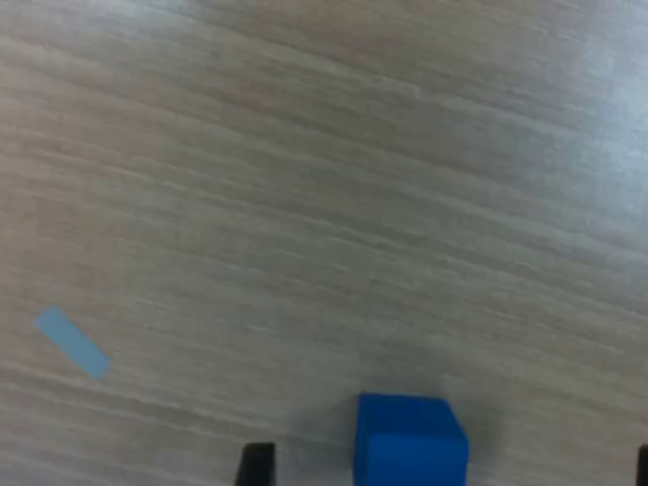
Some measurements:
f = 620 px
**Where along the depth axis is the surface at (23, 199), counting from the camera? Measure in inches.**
6.6 inches.

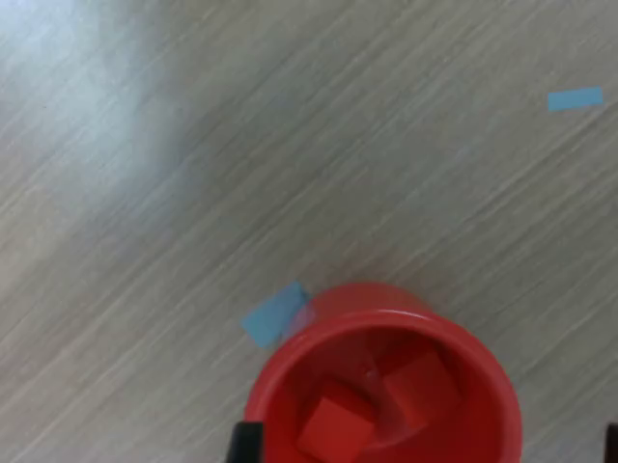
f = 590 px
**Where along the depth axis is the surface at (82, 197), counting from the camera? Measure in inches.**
10.4 inches.

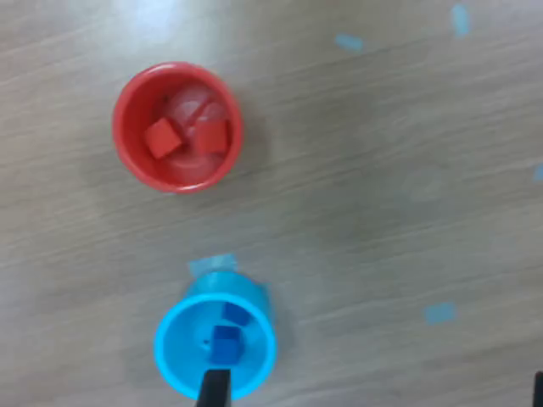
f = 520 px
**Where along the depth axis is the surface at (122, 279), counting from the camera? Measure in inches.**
19.4 inches.

